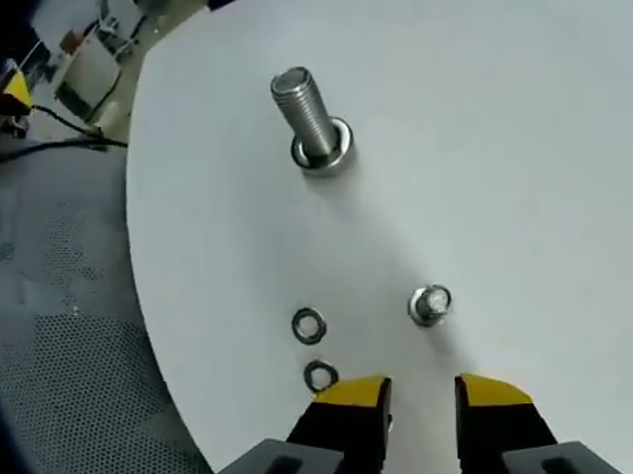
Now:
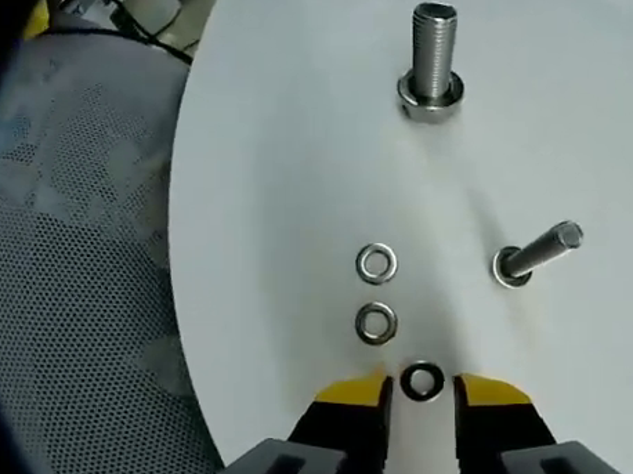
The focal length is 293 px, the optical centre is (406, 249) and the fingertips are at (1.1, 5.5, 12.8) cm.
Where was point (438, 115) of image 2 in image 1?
[335, 168]
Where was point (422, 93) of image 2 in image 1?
[313, 153]
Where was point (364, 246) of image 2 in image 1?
[295, 312]
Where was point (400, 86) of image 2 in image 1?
[294, 149]
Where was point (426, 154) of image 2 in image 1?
[332, 209]
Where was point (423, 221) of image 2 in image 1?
[341, 278]
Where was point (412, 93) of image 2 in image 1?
[305, 154]
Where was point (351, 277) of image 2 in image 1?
[290, 340]
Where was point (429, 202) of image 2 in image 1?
[342, 258]
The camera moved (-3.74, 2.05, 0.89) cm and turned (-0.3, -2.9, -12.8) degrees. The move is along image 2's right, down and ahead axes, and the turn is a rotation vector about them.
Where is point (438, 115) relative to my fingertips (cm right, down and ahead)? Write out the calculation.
Match in image 1: (335, 168)
Lens distortion: too large to triangulate
Depth ~ 14.7 cm
Right of the camera ~ 1.8 cm
Down from the camera ~ -7.3 cm
Offset = (right, down, depth) - fingertips = (1.8, -7.3, 14.7) - (1.1, 5.5, 12.8) = (0.7, -12.8, 1.9) cm
Would closing now pinch that exact spot? no
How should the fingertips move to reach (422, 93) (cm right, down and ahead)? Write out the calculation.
Match in image 1: (313, 153)
Lens distortion: too large to triangulate
Depth ~ 13.8 cm
Right of the camera ~ 0.8 cm
Down from the camera ~ -8.2 cm
Offset = (right, down, depth) - fingertips = (0.8, -8.2, 13.8) - (1.1, 5.5, 12.8) = (-0.3, -13.7, 1.0) cm
Would closing now pinch that exact spot? no
